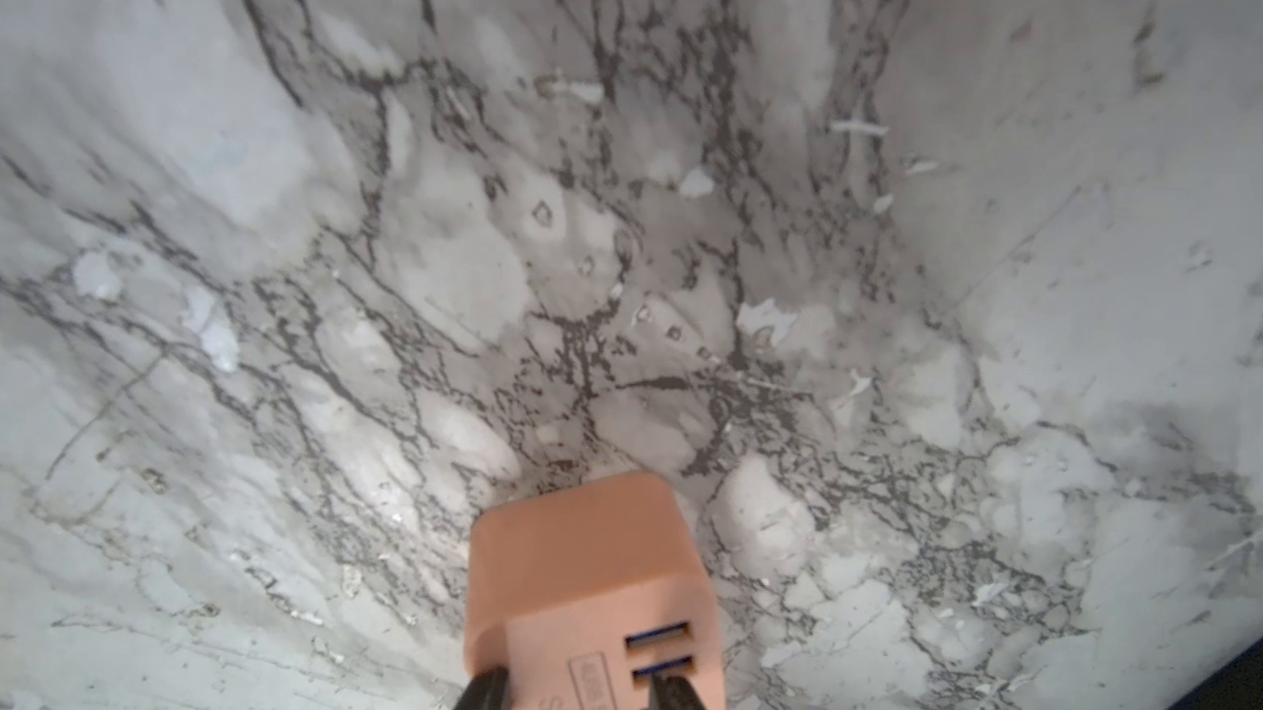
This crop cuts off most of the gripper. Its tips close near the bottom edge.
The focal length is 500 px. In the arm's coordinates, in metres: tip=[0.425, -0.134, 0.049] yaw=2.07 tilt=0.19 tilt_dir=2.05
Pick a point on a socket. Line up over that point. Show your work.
Socket: pixel (592, 603)
Where the gripper would land: (573, 682)
Offset right in the picture ≈ 0.004 m
Offset up in the picture ≈ 0.017 m
Picture right, in the arm's axes = (cos(yaw), sin(yaw)) = (cos(2.07), sin(2.07)) = (-0.479, 0.878)
Picture up, in the arm's axes = (-sin(yaw), cos(yaw)) = (-0.878, -0.479)
Move = offset right · picture right + offset up · picture up = 0.004 · (-0.479, 0.878) + 0.017 · (-0.878, -0.479) = (-0.017, -0.005) m
New position = tip + move = (0.425, -0.134) + (-0.017, -0.005) = (0.408, -0.139) m
Distance to move = √((-0.017)² + (-0.005)²) = 0.018 m
Lined up to begin with (within 0.02 m)? 0.018 < 0.02, so yes
